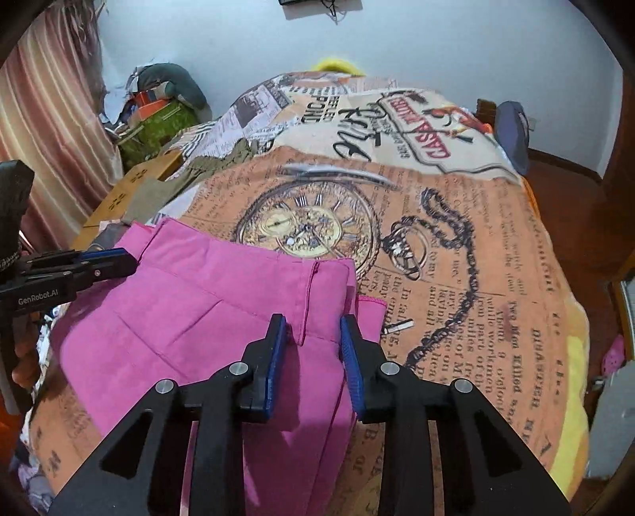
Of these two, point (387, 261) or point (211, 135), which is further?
point (211, 135)

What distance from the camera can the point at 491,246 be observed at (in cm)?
18.3

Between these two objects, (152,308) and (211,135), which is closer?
(152,308)

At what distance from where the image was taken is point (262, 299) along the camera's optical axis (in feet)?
0.48

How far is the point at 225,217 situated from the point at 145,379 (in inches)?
7.02

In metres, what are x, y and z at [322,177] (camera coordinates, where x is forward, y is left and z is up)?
(0.252, -0.013, 0.093)

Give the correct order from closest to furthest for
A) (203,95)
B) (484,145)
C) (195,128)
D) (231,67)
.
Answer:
(484,145)
(195,128)
(231,67)
(203,95)

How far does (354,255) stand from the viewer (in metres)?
0.20

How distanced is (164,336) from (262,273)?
0.08 m

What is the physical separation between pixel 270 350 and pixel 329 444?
5.7 centimetres

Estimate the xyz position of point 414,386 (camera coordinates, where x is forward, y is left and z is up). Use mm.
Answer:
(66, -33, -39)

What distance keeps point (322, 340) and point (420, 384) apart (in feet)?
0.21

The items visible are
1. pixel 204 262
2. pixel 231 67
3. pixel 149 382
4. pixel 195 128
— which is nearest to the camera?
pixel 149 382

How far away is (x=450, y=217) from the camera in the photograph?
0.695 ft

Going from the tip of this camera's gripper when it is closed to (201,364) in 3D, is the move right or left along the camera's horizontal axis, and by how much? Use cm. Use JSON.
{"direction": "left", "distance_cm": 6.0}

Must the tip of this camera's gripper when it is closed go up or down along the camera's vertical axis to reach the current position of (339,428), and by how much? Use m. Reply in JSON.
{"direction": "down", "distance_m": 0.042}

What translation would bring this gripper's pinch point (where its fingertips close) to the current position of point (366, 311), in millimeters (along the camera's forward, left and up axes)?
(31, -37, 4)

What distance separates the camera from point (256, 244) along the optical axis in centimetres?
20.7

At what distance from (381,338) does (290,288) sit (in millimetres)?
70

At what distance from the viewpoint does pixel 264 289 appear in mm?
151

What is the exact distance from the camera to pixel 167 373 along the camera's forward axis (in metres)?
0.11

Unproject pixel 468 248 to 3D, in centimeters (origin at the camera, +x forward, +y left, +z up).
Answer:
(19.0, -14.4, 1.4)

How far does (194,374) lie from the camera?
0.364 feet

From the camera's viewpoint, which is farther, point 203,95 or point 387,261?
point 203,95

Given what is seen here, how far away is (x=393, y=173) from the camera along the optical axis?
0.25 m

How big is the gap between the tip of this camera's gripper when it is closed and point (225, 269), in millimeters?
79

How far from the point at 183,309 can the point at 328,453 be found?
121 millimetres
